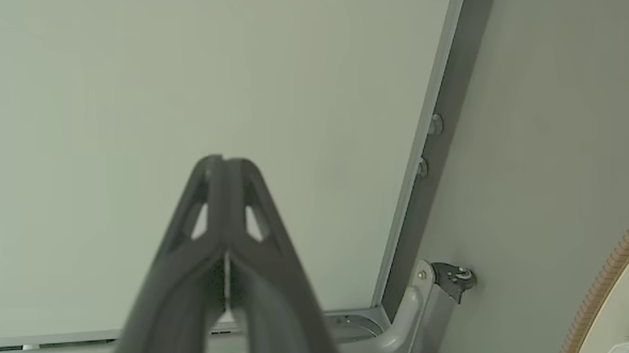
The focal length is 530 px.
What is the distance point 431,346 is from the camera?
3.328 feet

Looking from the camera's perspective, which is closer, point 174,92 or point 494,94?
point 174,92

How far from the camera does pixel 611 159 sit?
0.630 meters

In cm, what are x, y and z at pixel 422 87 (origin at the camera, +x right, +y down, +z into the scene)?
(15.7, -13.2, 81.8)

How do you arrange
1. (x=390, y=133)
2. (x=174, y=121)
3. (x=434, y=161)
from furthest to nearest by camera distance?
(x=434, y=161), (x=390, y=133), (x=174, y=121)

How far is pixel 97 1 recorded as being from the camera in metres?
0.612

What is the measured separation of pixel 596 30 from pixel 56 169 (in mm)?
705

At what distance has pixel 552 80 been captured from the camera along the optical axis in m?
0.700

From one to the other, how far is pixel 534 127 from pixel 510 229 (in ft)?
0.496

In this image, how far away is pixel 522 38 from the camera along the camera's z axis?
0.738 m

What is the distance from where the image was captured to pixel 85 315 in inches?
35.24

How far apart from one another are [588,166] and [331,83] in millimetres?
324

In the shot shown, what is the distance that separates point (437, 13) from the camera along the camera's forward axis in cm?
75.3

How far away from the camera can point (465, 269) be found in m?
0.892

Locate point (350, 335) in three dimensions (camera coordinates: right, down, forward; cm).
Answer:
(6.3, 29.6, 104.7)

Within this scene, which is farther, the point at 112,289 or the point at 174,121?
the point at 112,289

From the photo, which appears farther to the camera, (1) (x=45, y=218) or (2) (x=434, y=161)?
(2) (x=434, y=161)

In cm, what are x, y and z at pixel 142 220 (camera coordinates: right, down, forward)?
(-27.3, 7.3, 82.0)

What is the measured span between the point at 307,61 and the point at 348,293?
499mm

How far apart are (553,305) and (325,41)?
1.443ft

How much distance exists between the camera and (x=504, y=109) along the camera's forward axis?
0.789 meters

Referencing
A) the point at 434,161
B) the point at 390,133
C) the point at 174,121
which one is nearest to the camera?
the point at 174,121

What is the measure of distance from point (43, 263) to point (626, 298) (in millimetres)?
759
